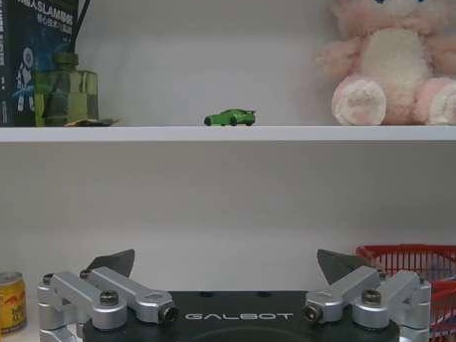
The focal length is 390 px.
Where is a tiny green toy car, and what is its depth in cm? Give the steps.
Location: (229, 117)
Opposite edges: (205, 117), (255, 117)
Size in pixels = 255 - 205 = 50 px
Actual size ≈ 7.7 cm
Distance = focal length * actual size / size in pixels = 390 * 7.7 / 50 = 60.1 cm
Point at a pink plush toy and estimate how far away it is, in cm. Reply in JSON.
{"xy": [398, 48], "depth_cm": 58.9}
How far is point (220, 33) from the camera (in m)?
0.716
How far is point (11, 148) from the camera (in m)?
0.755
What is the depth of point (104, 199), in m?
0.761
